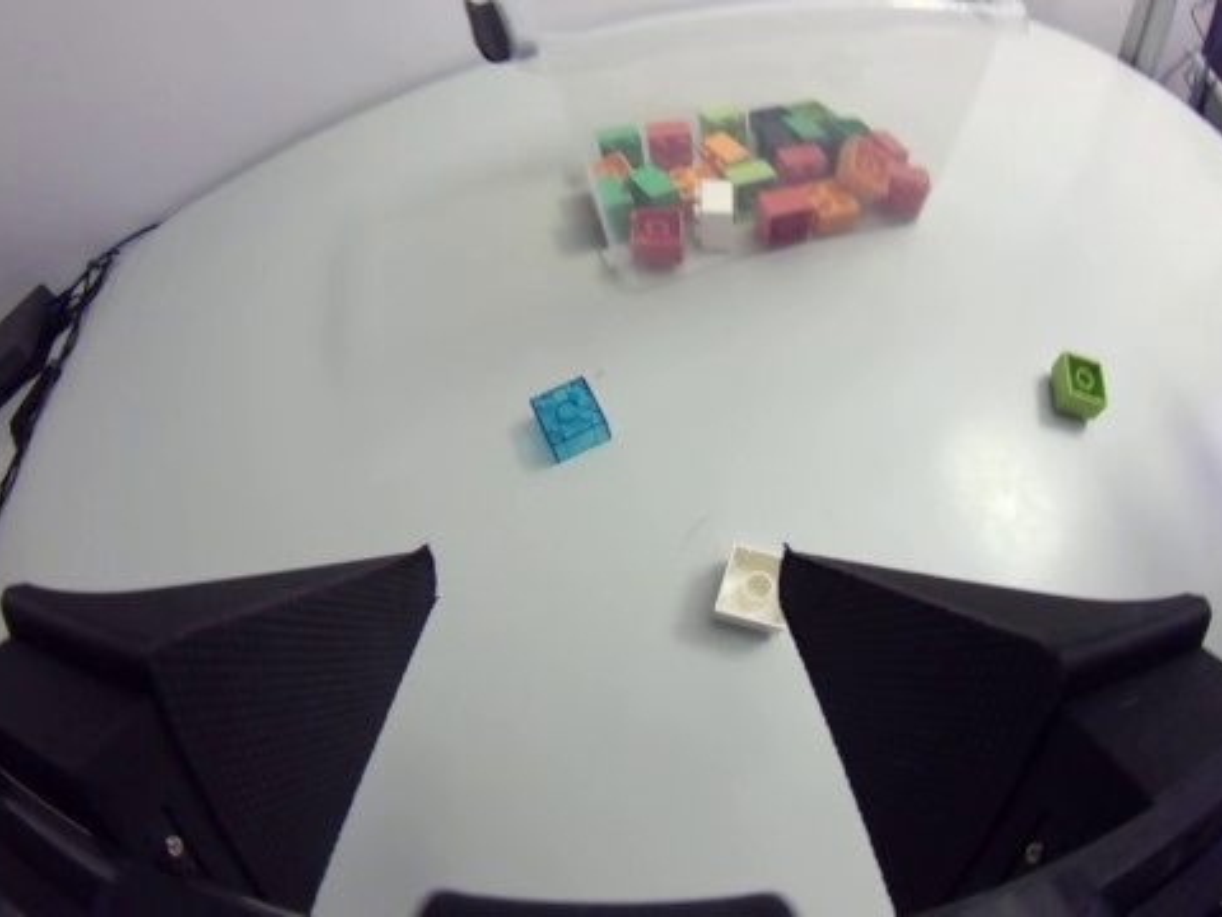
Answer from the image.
- The lime-green brick near <1078, 373> doesn't move. Which way, right or left, does the translucent blue brick near <574, 429> need to travel in the image to reach it?
- Right.
- Is a finger opening of 1 cm too small for the translucent blue brick near <574, 429>? Yes or no?
- Yes.
